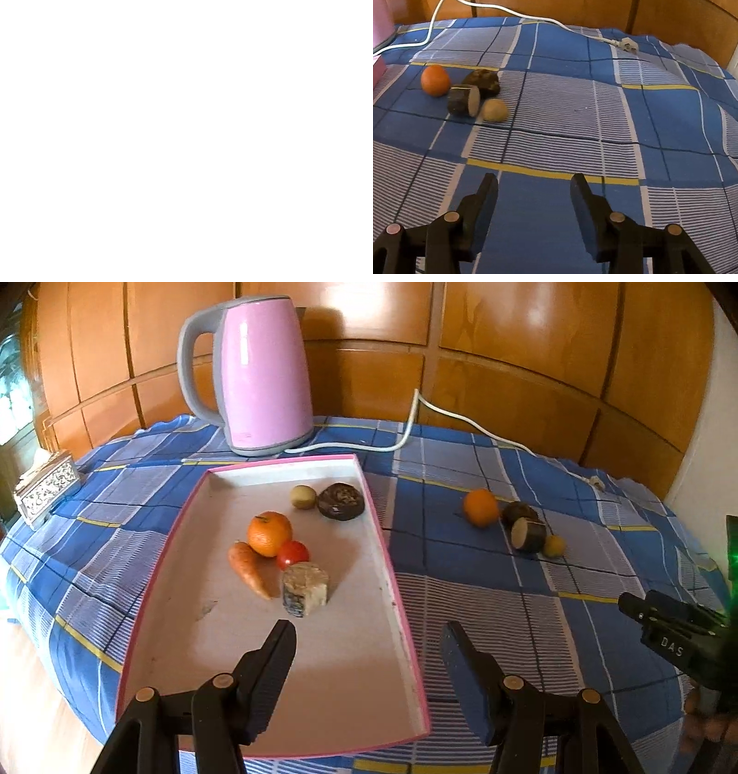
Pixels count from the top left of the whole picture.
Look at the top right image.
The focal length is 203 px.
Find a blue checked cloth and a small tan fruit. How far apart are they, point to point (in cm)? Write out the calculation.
Blue checked cloth: at (604, 125), depth ~ 22.2 cm
Small tan fruit: at (494, 110), depth ~ 20.7 cm
Offset across the image ~ 12.2 cm
Depth offset = 22.2 - 20.7 = 1.5 cm
Total distance = sqrt(offset across the image**2 + depth offset**2) = sqrt(12.2**2 + 1.5**2) = 12.3 cm
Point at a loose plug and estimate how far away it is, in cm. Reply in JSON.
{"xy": [627, 44], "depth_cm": 32.9}
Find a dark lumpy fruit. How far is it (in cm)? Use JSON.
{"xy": [482, 81], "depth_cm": 23.4}
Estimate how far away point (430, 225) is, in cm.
6.7
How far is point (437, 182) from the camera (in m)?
0.16
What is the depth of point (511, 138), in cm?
20.3
